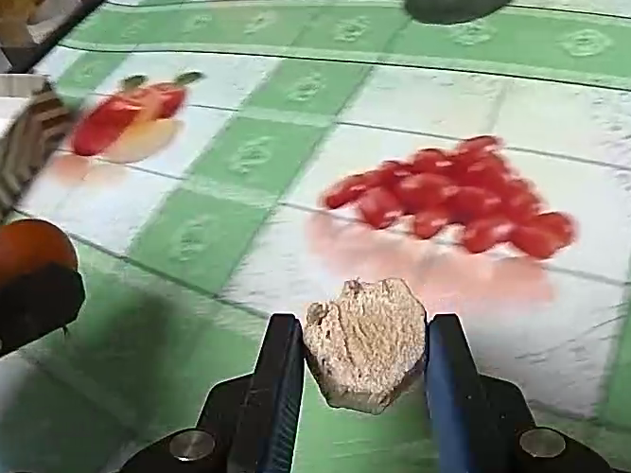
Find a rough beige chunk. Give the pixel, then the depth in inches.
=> <365, 357>, 4.4in
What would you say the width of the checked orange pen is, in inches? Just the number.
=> Can't see any checked orange pen
